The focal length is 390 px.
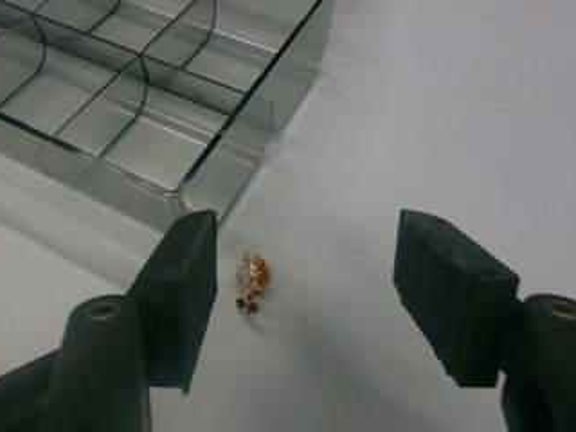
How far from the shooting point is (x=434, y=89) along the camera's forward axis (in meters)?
0.197

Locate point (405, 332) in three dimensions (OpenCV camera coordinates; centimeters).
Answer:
(4.0, 4.0, 13.6)

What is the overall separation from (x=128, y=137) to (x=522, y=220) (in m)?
0.168

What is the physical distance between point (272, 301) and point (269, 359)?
0.019 m

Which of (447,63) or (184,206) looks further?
(447,63)

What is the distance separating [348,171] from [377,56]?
78 mm

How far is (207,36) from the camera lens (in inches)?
7.88

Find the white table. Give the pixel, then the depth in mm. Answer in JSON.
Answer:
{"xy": [521, 108], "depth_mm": 194}

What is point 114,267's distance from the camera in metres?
0.139

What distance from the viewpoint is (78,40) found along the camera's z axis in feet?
0.554

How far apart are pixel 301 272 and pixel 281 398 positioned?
0.043 m

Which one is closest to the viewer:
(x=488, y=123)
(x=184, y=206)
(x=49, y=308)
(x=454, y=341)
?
(x=454, y=341)

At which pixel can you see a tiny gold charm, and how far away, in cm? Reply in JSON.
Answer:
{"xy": [252, 274], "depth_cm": 13.5}

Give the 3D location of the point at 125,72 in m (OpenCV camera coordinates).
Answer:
(-0.066, -0.058, 0.155)

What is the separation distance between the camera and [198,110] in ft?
0.563

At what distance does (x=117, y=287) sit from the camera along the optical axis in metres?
0.136

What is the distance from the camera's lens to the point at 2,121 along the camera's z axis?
11.3cm

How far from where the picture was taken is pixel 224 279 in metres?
0.140

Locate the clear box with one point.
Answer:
(161, 99)

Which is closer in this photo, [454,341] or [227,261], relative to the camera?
[454,341]
